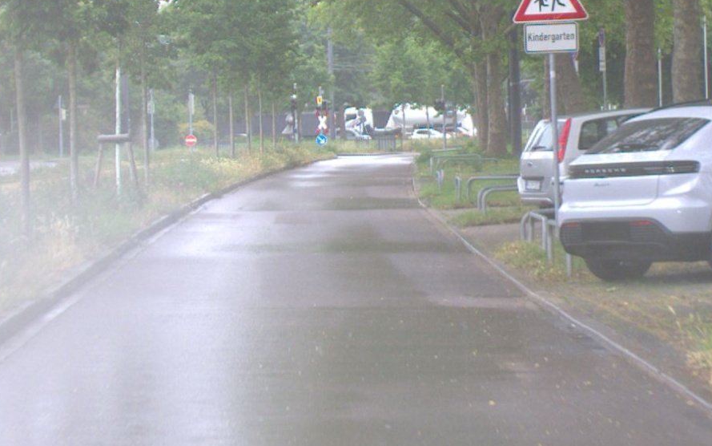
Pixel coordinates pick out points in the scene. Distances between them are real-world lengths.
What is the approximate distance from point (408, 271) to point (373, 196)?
0.92 meters

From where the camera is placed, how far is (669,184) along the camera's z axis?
80.2 ft

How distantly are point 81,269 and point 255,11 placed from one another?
48.3 m

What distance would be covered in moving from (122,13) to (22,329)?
61.2 ft

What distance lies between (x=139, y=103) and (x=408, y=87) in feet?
53.8

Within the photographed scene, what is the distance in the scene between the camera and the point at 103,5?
37.8 meters

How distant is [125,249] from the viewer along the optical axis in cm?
3023

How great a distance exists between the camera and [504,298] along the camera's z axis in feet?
81.1

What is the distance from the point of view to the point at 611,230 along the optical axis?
24695mm

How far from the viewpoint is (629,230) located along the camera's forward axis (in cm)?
2488

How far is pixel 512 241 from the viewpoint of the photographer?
111 ft

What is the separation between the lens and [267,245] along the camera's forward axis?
3068cm

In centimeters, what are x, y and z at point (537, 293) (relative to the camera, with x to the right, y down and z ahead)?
(170, 66, 2574)

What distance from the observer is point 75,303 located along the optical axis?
23.4m

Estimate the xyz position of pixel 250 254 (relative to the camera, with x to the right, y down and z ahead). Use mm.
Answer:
(-1175, 347, 30575)

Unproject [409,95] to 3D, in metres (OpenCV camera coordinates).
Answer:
(0.60, -1.42, 30.72)
